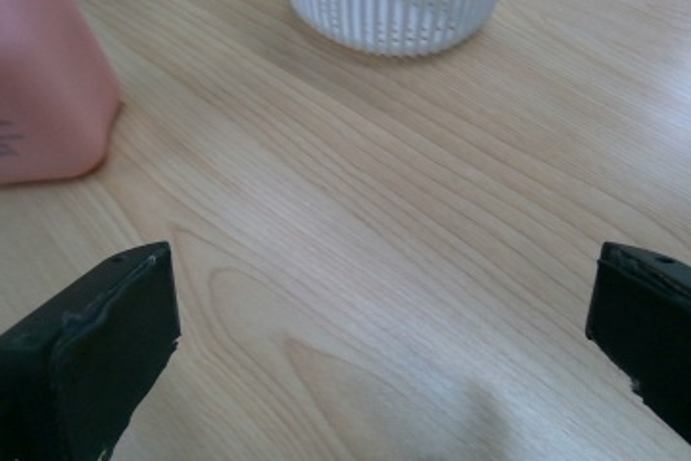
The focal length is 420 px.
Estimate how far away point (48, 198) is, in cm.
19.0
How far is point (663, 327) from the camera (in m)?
0.069
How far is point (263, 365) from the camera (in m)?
0.144
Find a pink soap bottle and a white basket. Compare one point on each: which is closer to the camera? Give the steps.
Pink soap bottle: pixel (27, 81), depth ≈ 15.1 cm
White basket: pixel (394, 27), depth ≈ 20.7 cm
Comparison: 15.1 < 20.7
Answer: pink soap bottle
